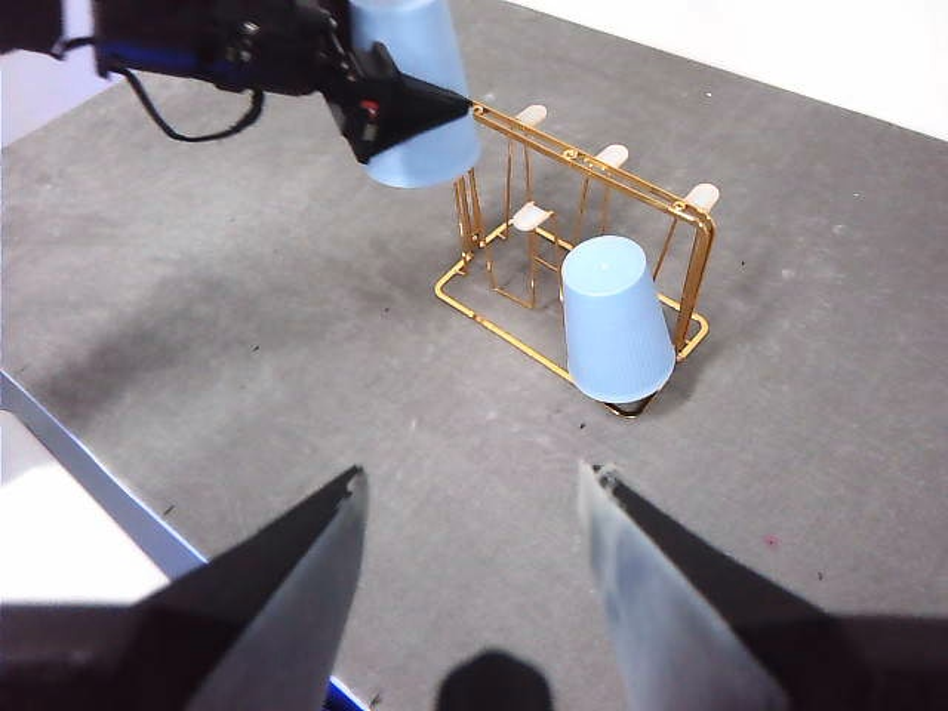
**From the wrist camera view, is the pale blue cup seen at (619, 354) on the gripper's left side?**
no

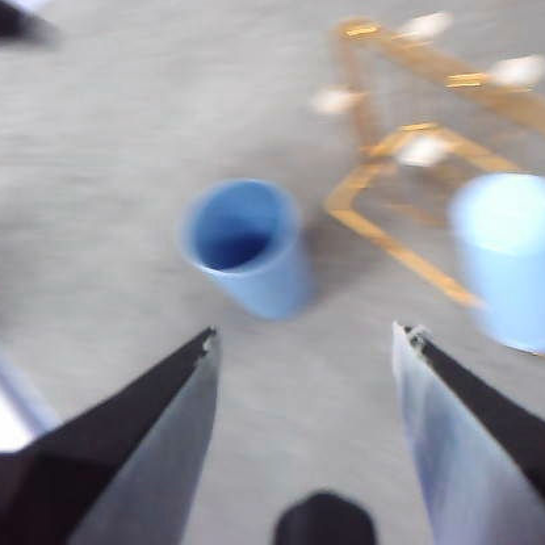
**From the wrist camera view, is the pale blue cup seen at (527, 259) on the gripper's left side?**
no

